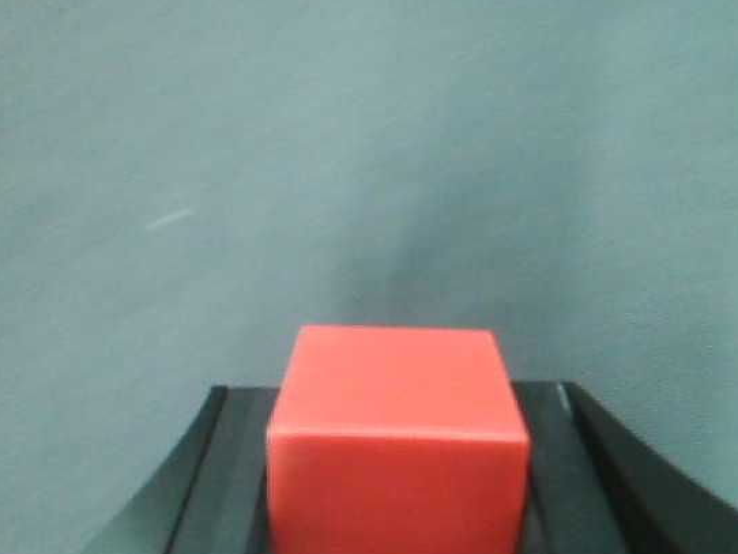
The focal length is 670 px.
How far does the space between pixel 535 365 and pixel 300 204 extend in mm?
112

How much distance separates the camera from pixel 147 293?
27.2 centimetres

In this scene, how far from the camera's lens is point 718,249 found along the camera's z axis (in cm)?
26.2

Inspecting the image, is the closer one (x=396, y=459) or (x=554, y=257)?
(x=396, y=459)

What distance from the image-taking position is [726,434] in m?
0.24

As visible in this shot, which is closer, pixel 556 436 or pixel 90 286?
pixel 556 436

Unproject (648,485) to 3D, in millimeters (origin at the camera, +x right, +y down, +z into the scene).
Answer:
(35, 26, 86)

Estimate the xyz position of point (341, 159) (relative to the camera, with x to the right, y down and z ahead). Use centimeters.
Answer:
(-1.1, -4.8, 27.2)

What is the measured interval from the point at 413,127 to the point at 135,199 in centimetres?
12.0

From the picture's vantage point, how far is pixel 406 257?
26.4cm

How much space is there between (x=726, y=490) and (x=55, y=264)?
26.7 centimetres

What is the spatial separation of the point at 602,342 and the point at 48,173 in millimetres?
238

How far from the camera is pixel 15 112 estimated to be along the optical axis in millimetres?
296

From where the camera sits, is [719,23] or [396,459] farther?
[719,23]

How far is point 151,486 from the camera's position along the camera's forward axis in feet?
0.30

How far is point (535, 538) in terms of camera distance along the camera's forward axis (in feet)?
0.31

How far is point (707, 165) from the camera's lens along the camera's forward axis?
27.2 cm

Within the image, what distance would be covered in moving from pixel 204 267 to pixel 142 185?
4.6 centimetres

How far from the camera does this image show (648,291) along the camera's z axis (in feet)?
0.85

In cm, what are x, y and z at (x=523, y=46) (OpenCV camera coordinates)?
(6.5, -9.7, 27.8)

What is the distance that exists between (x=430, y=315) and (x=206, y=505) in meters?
0.18
